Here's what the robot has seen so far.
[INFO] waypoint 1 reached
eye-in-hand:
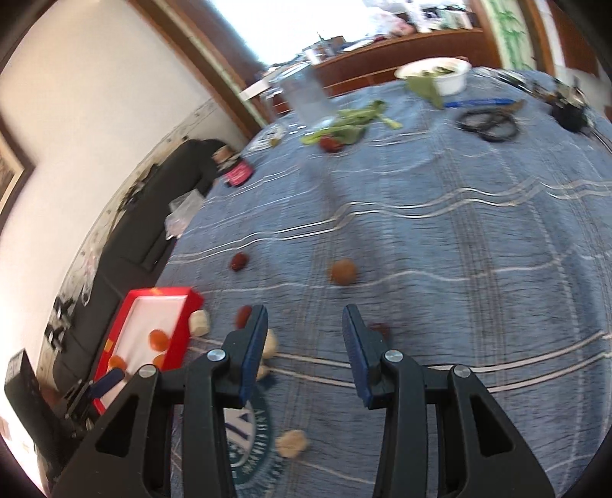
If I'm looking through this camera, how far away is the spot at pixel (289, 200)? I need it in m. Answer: 0.34
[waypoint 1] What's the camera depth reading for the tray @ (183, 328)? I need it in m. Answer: 0.27
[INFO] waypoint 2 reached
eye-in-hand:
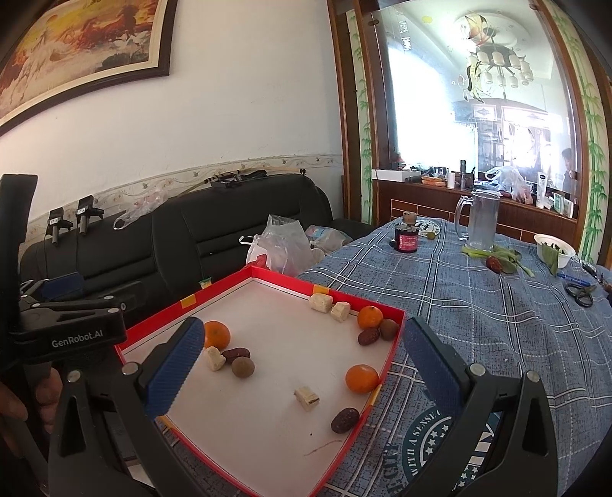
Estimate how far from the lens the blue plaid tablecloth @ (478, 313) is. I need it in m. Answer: 0.27
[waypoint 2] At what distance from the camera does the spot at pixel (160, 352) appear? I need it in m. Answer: 0.07
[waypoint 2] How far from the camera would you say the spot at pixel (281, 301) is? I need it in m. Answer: 0.34
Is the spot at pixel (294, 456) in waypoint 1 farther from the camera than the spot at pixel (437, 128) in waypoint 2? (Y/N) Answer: N
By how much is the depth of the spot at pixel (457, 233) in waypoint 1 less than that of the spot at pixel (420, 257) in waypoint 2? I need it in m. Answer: 0.31
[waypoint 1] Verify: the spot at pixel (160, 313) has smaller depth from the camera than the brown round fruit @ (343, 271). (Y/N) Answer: N
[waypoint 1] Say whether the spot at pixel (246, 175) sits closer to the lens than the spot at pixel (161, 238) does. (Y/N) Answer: Y
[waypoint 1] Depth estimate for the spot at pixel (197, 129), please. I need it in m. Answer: 1.35
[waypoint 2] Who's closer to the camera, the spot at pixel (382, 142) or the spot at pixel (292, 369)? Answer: spot at pixel (292, 369)
